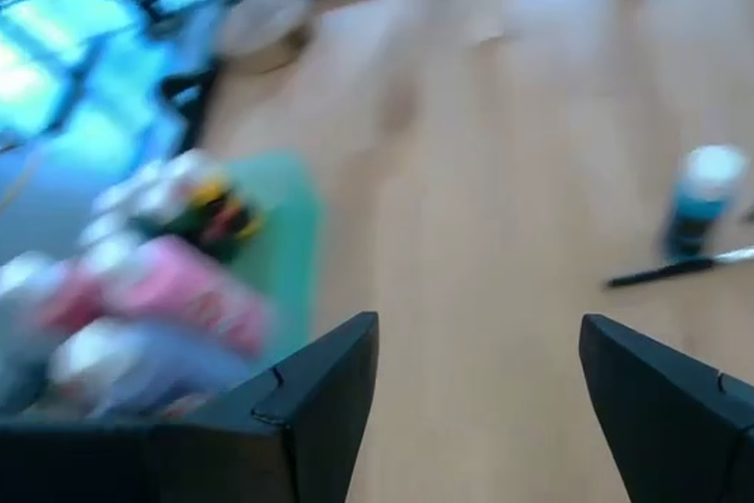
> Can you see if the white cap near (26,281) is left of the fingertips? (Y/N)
Y
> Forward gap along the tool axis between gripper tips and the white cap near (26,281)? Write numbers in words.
Seventeen centimetres
